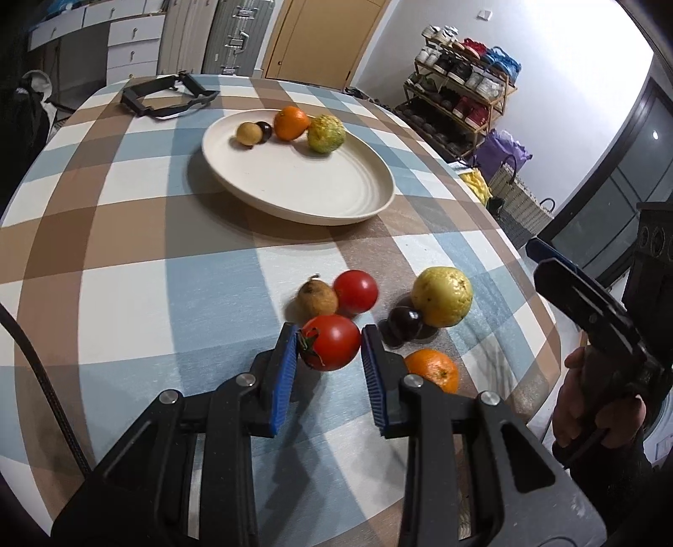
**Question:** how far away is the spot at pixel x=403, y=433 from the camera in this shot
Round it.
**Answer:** Approx. 0.07 metres

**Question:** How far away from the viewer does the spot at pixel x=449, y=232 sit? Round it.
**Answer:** Approx. 0.30 metres

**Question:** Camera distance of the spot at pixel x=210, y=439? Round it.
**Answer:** Approx. 0.05 metres

